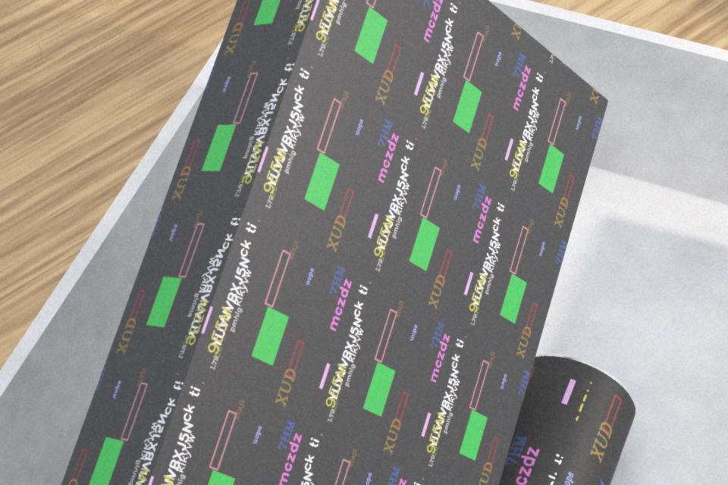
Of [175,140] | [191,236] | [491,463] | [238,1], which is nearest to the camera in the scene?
[191,236]

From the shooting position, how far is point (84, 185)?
895mm

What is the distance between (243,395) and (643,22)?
0.525 m

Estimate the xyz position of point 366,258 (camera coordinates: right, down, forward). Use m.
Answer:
(0.001, 0.007, 0.580)

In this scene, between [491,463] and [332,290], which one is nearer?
[332,290]

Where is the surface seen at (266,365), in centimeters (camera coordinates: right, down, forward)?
(-3.8, 4.8, 54.4)

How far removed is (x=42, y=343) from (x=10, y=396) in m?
0.031

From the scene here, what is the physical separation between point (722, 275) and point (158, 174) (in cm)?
33.2

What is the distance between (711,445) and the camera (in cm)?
75.6

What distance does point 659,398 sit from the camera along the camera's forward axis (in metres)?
0.775

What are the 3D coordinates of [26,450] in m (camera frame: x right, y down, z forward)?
(-0.168, 0.104, 0.701)

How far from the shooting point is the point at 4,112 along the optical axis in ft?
3.073

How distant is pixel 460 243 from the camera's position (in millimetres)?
620

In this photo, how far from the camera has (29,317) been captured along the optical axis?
2.741ft

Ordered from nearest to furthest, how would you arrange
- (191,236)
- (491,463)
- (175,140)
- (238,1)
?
(191,236)
(238,1)
(491,463)
(175,140)

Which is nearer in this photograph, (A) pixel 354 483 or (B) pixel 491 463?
(A) pixel 354 483

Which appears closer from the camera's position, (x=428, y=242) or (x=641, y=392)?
(x=428, y=242)

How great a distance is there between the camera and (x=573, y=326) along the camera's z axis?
806 mm

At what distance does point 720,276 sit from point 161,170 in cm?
32.9

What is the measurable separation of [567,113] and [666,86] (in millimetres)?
151

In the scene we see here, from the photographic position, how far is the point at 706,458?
0.752 meters

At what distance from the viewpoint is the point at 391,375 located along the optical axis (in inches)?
23.34

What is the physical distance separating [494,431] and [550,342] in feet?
0.552
